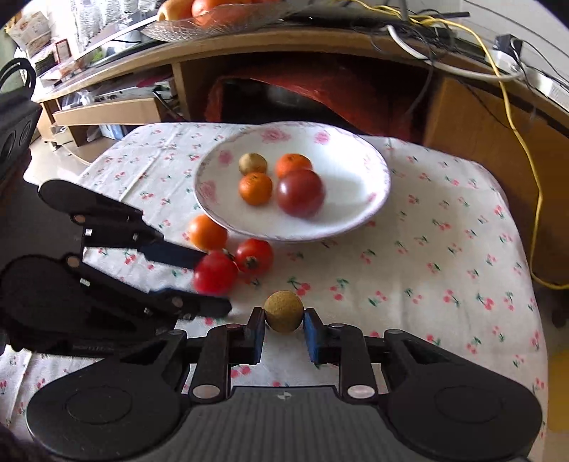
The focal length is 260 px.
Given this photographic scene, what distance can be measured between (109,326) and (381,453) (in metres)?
0.110

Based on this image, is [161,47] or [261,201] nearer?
[261,201]

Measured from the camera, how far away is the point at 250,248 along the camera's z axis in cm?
18.9

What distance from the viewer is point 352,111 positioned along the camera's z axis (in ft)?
1.155

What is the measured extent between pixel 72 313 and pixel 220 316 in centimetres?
10.1

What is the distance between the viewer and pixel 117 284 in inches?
4.33

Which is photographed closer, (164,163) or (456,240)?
(456,240)

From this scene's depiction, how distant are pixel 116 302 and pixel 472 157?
0.399m

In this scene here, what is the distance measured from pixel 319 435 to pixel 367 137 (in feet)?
1.116

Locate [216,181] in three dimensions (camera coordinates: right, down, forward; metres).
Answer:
(-0.071, -0.068, 0.249)

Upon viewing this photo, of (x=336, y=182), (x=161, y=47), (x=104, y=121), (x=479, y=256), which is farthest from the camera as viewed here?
(x=104, y=121)

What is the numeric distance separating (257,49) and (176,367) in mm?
368

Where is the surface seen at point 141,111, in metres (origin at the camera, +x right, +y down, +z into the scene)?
(-0.266, -0.252, 0.377)

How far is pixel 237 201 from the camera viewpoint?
0.801ft

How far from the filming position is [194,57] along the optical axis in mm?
310

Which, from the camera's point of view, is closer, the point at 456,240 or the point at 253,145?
the point at 456,240

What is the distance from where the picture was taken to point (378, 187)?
22.3cm

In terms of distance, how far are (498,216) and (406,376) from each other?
0.273 meters

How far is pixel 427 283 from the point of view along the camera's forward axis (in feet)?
0.619

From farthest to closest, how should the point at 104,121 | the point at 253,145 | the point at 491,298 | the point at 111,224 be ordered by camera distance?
the point at 104,121 → the point at 253,145 → the point at 491,298 → the point at 111,224

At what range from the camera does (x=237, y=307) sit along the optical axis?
188mm

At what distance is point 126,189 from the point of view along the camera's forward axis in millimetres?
275

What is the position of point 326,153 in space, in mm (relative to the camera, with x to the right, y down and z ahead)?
(44, -108, 281)
